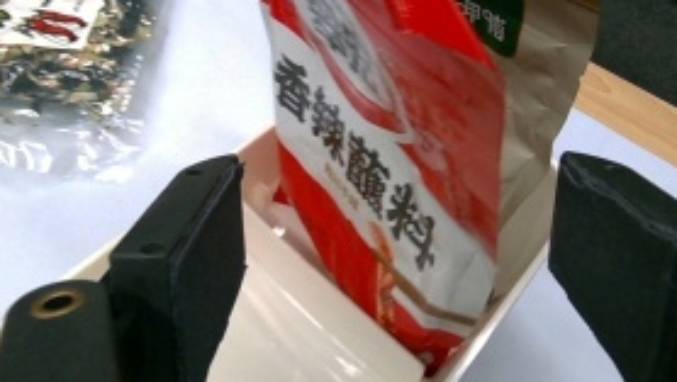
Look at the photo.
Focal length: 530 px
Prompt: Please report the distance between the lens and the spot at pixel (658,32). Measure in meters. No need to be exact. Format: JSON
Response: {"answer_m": 1.42}

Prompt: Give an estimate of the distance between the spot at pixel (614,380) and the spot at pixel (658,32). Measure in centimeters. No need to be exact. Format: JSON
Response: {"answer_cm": 148}

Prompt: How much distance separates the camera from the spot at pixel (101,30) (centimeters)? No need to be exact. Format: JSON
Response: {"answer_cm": 35}

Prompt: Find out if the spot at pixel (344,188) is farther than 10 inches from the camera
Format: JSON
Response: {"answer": false}

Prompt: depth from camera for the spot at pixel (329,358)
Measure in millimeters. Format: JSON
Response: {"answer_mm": 260}

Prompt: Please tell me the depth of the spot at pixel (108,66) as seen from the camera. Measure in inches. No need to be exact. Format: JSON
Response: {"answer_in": 13}

